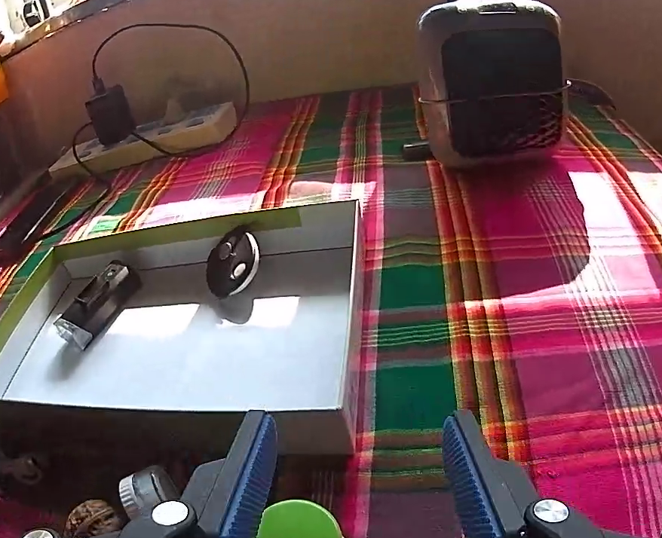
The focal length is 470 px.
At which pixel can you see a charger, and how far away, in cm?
(111, 114), 51.1 cm

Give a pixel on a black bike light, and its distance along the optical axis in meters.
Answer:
[94,304], 0.277 meters

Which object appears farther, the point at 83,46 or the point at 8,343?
the point at 83,46

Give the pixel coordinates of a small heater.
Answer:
(490, 85)

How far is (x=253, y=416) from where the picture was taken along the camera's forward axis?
0.366 ft

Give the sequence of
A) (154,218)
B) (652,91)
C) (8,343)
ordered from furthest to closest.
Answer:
(652,91) → (154,218) → (8,343)

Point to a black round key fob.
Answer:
[231, 270]

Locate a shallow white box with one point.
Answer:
[177, 398]

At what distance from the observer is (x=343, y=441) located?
0.180m

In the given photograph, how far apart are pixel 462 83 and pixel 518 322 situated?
0.181 m

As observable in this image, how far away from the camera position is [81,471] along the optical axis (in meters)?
0.200

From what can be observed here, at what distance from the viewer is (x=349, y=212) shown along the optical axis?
0.281 meters

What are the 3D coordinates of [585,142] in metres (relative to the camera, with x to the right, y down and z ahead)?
(0.236, -0.124, 0.378)

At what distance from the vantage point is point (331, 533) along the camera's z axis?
13.5 cm

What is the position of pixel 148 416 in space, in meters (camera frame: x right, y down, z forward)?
(-0.080, 0.062, 0.183)

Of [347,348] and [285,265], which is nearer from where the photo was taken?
[347,348]

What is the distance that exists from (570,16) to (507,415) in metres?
0.525

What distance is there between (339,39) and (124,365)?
463 mm

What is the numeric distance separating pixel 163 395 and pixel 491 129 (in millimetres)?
288

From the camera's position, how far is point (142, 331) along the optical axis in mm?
273

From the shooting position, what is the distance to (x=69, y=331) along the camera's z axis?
262 millimetres

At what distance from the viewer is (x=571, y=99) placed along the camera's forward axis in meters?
0.468
